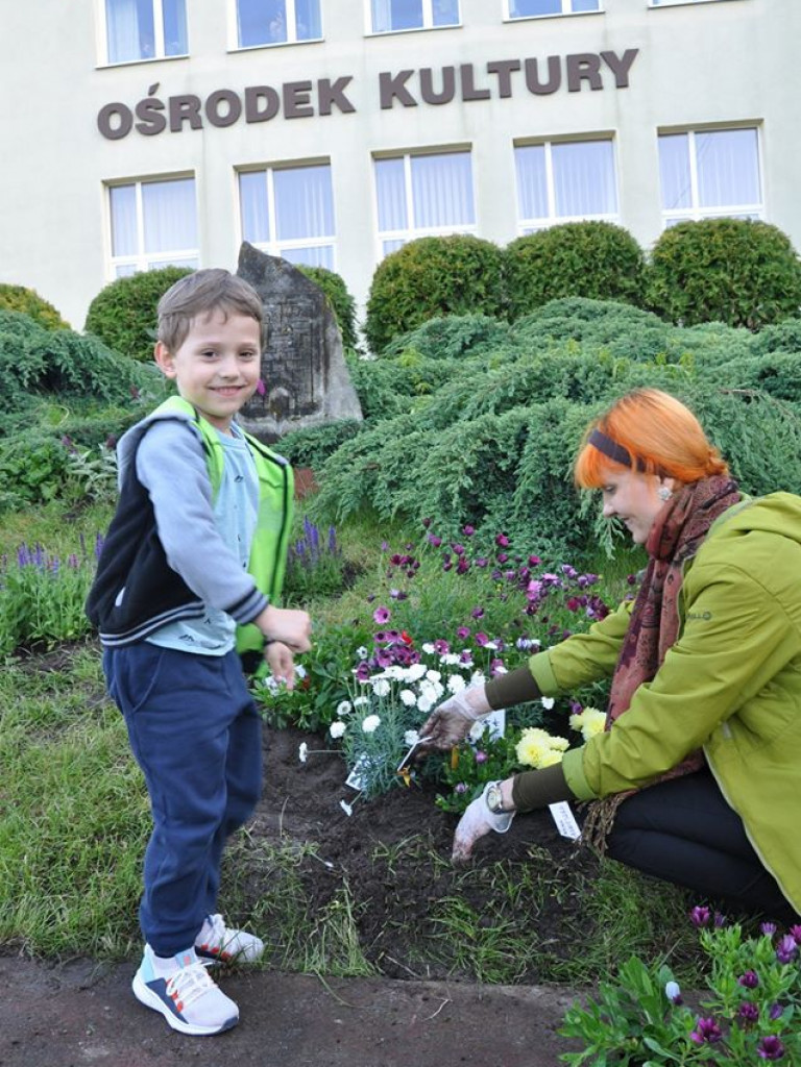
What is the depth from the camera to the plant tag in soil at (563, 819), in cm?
253.9
